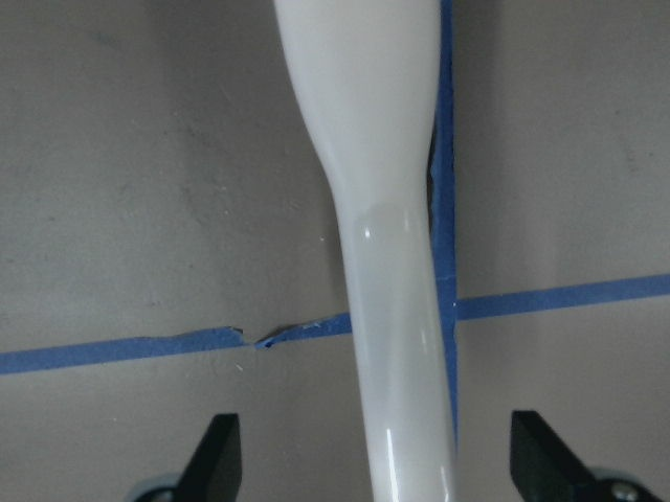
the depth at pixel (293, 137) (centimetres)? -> 16.9 centimetres
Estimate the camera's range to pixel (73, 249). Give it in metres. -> 0.180 metres
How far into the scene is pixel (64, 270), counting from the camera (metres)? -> 0.183 metres
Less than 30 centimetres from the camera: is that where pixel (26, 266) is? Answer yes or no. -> Yes
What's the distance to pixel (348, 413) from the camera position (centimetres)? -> 21.5 centimetres
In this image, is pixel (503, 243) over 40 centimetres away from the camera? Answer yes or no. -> No
